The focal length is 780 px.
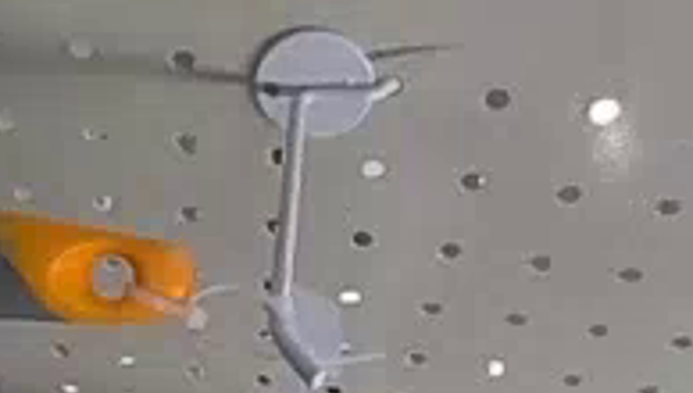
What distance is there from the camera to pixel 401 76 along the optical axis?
219 millimetres

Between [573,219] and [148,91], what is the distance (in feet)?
0.440

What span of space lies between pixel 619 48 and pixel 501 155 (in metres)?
0.042

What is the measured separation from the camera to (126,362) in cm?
31.6

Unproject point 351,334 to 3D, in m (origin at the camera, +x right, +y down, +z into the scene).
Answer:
(0.001, 0.052, 0.290)

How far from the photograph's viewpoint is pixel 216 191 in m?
0.250

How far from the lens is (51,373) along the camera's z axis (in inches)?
12.77

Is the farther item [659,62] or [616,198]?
[616,198]

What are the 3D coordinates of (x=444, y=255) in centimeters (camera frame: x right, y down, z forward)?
(3.2, 2.0, 26.1)

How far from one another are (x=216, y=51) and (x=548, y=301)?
0.459ft

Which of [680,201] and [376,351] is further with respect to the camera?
[376,351]

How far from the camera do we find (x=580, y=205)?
24.4cm

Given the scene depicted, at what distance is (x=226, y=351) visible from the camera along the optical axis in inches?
11.98

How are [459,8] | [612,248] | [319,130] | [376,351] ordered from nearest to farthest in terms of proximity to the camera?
[459,8]
[319,130]
[612,248]
[376,351]

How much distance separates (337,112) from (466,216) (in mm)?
56

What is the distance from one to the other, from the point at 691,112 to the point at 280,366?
0.171m

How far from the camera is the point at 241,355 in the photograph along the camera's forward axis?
0.305 metres

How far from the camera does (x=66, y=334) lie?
0.999 ft

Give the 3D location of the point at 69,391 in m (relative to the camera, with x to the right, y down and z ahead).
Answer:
(-0.126, 0.088, 0.333)

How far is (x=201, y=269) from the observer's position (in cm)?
27.5

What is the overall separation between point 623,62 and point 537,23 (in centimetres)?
2.5

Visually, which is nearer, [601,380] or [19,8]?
[19,8]

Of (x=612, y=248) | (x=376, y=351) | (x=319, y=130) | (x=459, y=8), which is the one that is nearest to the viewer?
(x=459, y=8)
